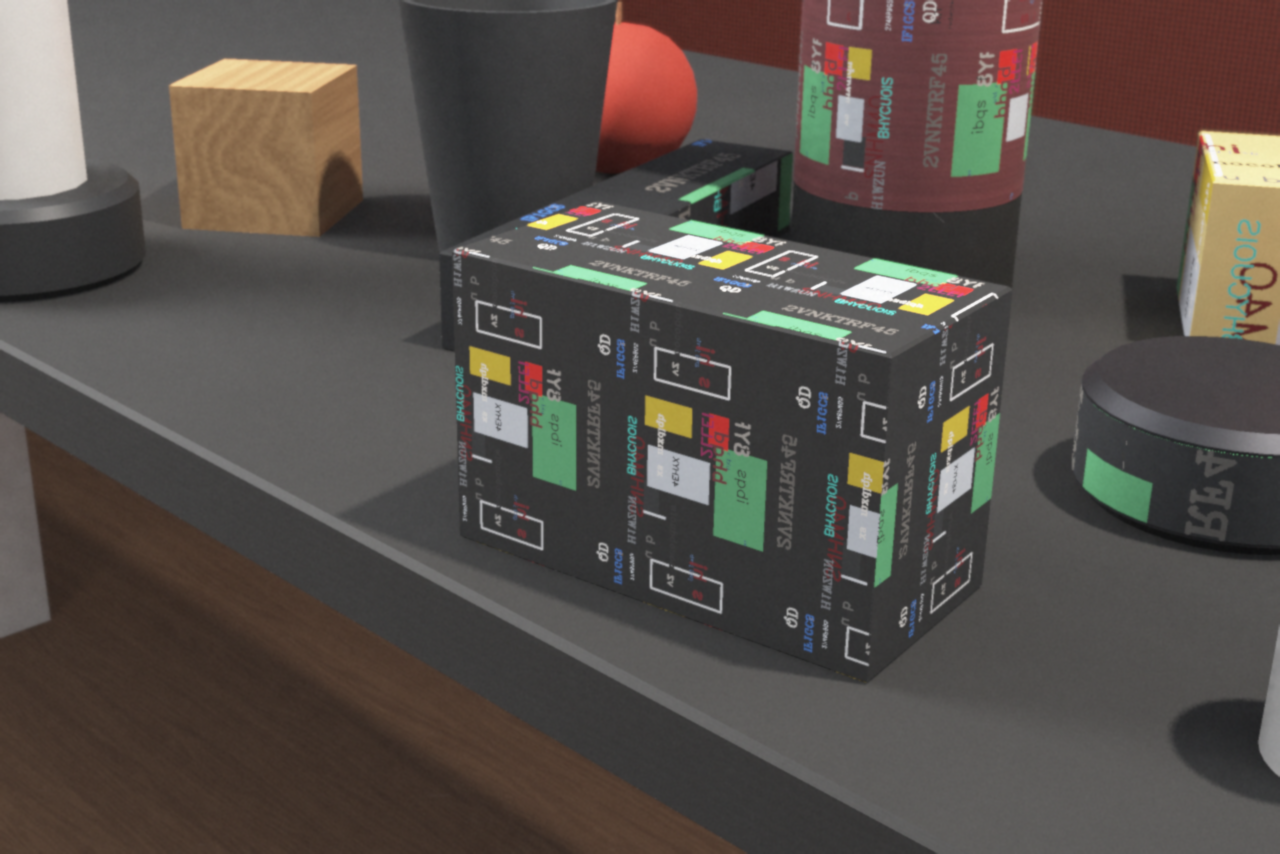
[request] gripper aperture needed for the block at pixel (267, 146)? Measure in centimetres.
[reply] around 8.1 cm
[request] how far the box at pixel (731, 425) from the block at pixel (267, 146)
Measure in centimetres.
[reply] around 38.1 cm
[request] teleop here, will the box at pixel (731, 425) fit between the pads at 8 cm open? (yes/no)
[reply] no
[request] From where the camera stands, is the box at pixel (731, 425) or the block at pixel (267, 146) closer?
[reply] the box
